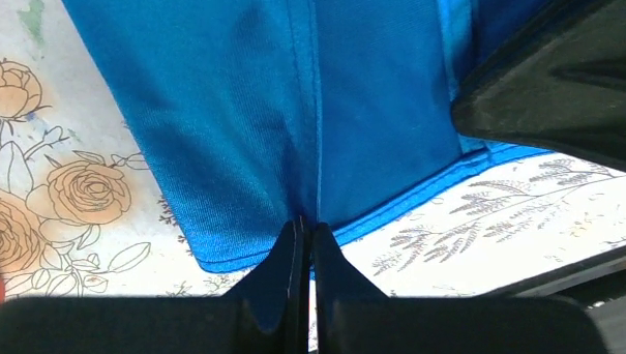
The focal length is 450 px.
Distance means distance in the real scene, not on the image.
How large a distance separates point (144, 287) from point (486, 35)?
0.154 m

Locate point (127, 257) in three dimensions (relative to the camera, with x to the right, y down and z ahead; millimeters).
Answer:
(-69, 30, 167)

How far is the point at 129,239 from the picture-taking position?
0.164 m

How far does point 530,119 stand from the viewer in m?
0.121

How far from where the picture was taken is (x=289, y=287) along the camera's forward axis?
0.290ft

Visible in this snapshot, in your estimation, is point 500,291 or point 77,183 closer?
point 77,183

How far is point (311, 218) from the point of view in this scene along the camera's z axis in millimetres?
158

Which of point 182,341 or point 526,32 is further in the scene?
point 526,32

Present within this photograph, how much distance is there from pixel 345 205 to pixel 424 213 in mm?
36

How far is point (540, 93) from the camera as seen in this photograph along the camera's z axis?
4.51 inches

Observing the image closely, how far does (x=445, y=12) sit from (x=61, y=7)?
0.109 meters

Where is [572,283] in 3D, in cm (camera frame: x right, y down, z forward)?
(12.5, 5.1, 21.1)

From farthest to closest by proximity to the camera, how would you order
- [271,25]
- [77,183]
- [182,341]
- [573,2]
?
[77,183] → [271,25] → [573,2] → [182,341]

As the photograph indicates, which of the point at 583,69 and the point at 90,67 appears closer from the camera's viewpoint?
the point at 583,69

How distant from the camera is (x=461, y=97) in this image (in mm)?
130

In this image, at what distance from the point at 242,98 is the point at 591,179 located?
0.470ft

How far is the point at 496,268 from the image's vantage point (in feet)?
0.652

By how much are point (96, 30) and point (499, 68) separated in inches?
4.38

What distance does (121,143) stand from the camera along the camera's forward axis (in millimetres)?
144

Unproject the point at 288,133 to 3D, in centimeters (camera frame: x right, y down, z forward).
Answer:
(-0.8, -1.4, 14.5)

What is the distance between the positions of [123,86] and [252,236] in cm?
6.6

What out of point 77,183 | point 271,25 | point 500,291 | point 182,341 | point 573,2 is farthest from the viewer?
point 500,291

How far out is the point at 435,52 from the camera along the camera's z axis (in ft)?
0.451
